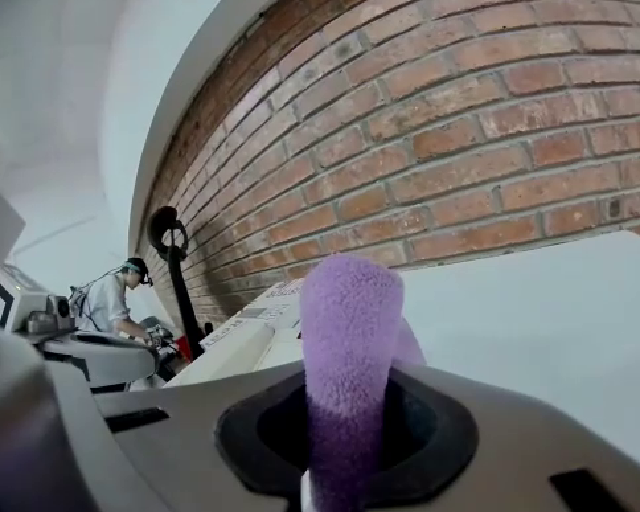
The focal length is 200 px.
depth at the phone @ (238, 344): 0.176m
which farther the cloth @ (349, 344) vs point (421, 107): point (421, 107)
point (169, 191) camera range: 0.884m
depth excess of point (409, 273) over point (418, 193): 0.050m
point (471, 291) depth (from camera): 0.224m
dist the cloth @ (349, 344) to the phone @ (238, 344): 0.151m
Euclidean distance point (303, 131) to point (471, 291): 0.433m
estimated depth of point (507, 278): 0.205m
